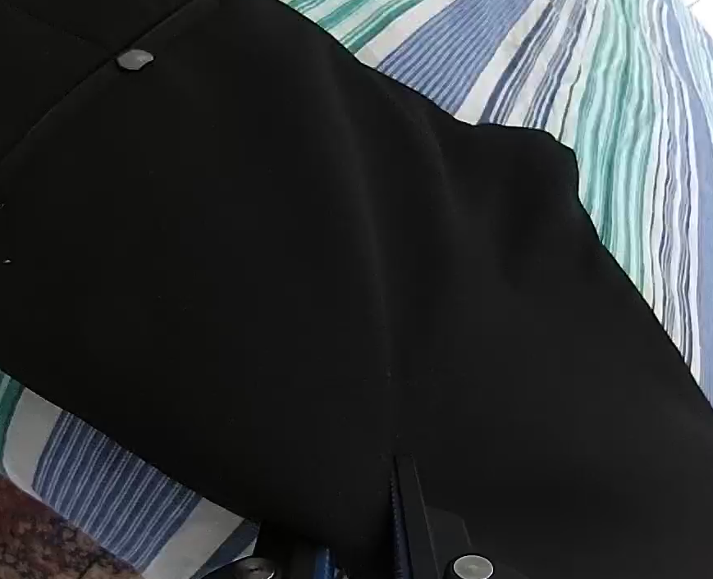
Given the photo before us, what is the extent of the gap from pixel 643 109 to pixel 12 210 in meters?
0.560

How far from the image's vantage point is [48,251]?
0.383ft

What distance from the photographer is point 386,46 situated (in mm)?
283

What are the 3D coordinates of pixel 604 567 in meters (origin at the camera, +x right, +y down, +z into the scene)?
(0.115, 0.124, 0.185)

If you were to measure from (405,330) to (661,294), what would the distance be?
25.5 centimetres

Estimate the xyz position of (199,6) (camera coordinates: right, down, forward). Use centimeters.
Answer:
(-6.2, -11.5, 17.3)

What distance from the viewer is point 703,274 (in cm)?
38.8

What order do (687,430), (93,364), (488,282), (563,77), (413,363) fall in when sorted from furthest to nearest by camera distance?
1. (563,77)
2. (687,430)
3. (488,282)
4. (413,363)
5. (93,364)

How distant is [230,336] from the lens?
0.407ft

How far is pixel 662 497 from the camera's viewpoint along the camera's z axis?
0.717ft

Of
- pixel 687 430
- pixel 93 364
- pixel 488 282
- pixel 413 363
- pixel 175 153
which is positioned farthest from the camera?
pixel 687 430

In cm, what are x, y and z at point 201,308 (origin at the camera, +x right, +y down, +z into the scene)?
(-4.0, 0.4, 12.5)

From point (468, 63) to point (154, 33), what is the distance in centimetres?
22.7

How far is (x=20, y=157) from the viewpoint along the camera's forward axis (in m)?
0.122

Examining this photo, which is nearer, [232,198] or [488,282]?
[232,198]

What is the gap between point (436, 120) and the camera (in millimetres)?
251

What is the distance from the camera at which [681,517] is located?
0.221 meters

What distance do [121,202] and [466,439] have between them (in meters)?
0.143

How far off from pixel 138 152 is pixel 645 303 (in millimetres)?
289

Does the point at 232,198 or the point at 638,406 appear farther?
the point at 638,406

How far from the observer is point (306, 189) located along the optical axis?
0.154 metres

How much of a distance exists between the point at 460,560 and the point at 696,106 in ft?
2.659

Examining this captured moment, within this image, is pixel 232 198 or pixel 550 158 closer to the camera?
pixel 232 198
